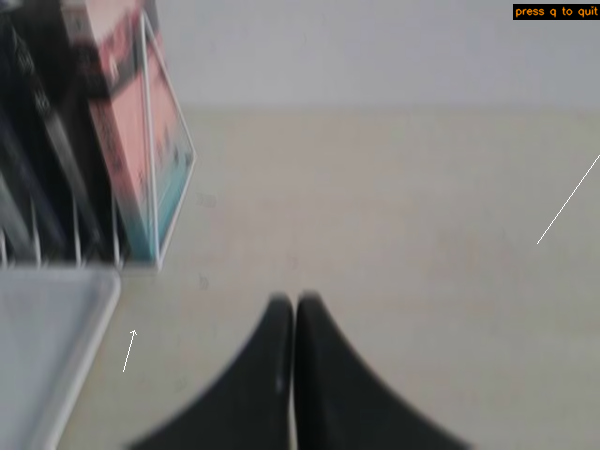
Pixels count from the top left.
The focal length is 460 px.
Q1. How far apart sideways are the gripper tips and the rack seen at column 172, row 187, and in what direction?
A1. 12.4 centimetres to the left

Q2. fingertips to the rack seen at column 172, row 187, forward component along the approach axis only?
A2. 34.9 centimetres

